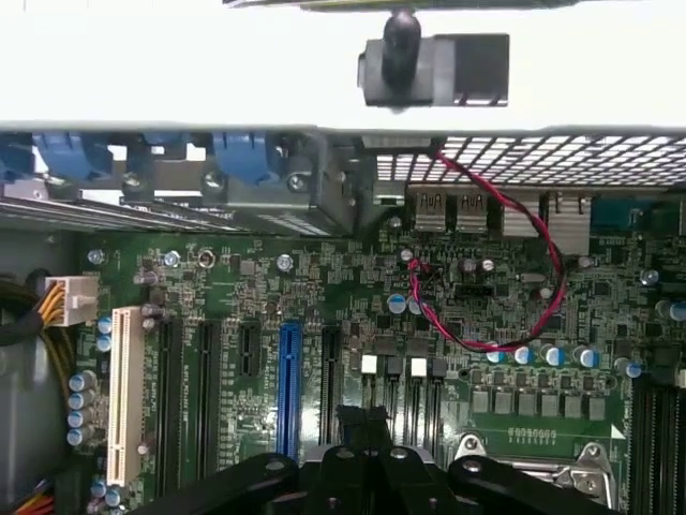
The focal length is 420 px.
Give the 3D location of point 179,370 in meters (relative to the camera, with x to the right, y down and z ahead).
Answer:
(-0.082, 0.055, 0.212)

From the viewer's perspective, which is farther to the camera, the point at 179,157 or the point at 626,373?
the point at 626,373

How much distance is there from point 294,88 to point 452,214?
0.482 ft

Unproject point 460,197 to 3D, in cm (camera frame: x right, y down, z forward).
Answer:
(5.1, -2.8, 18.4)

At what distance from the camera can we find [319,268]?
0.682 feet

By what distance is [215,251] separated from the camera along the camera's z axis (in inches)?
8.38

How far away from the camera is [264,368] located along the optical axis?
8.26 inches

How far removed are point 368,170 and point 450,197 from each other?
56 mm

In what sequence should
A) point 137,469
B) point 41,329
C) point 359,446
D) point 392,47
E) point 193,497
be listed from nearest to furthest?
point 392,47 → point 193,497 → point 359,446 → point 41,329 → point 137,469

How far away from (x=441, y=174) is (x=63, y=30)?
0.401ft

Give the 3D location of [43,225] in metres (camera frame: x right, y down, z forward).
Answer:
(-0.134, -0.016, 0.187)

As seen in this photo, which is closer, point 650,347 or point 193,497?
point 193,497

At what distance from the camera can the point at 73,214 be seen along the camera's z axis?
0.145m

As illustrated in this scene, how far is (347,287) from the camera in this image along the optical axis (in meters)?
0.207

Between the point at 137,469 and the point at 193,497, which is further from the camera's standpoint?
the point at 137,469

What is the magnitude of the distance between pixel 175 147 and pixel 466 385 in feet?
0.541

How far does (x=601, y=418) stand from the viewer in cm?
18.8

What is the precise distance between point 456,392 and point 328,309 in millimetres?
73

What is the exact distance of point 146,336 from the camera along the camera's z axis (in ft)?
0.703

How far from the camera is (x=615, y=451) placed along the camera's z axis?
19.3 cm

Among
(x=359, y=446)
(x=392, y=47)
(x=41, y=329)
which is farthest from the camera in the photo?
(x=41, y=329)

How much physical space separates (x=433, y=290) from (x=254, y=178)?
13.2cm

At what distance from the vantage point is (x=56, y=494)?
0.196 metres
